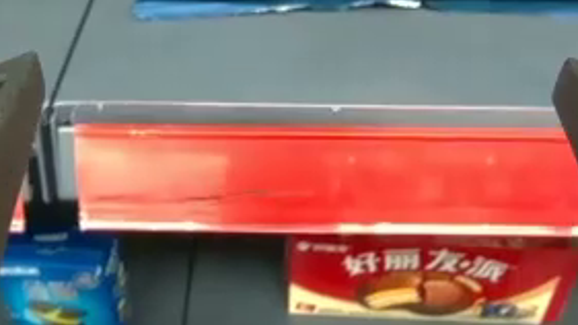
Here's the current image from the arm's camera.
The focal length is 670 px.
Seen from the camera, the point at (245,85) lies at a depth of 24.6 cm.
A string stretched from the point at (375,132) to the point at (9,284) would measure 41.9 cm.
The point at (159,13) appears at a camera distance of 27.5 cm.
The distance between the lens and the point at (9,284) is 54.9 cm.
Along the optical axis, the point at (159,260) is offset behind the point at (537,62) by 40.4 cm.
